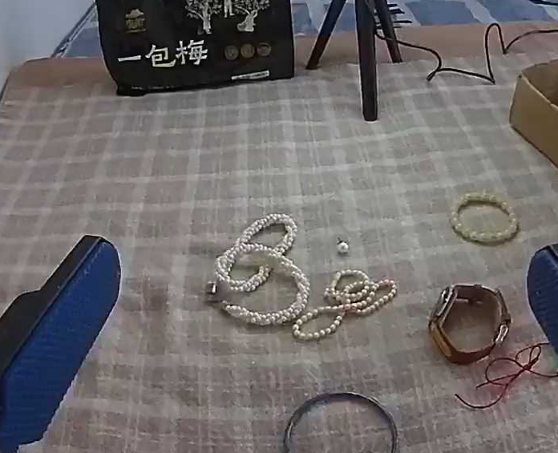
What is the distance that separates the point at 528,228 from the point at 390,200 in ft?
0.413

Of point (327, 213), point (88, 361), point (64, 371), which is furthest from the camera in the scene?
point (327, 213)

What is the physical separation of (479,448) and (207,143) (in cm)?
38.6

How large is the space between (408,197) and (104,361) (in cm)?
28.9

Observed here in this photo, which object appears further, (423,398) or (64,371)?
(423,398)

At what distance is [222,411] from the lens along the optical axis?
0.312 meters

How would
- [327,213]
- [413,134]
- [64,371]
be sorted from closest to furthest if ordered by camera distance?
1. [64,371]
2. [327,213]
3. [413,134]

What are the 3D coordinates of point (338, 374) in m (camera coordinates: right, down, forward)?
(0.038, 0.102, 0.324)

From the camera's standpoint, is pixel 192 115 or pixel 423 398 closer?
pixel 423 398

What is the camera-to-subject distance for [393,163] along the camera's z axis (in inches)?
18.39

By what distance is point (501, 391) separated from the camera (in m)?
0.298

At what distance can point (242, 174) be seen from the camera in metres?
0.472

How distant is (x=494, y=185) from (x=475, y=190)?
0.066 feet

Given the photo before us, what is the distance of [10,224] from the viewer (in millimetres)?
432

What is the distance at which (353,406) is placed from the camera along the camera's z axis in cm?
30.8

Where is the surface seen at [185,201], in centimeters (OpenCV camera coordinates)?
(-8.6, -2.1, 45.0)

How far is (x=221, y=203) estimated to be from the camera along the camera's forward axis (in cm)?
44.5

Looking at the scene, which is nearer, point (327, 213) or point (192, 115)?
point (327, 213)

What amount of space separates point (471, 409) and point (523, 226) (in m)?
0.177

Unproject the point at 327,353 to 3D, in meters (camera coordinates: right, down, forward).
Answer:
(0.032, 0.090, 0.338)

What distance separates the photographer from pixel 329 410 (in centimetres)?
30.8

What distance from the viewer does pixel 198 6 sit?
20.81 inches

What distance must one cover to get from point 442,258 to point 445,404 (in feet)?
0.415
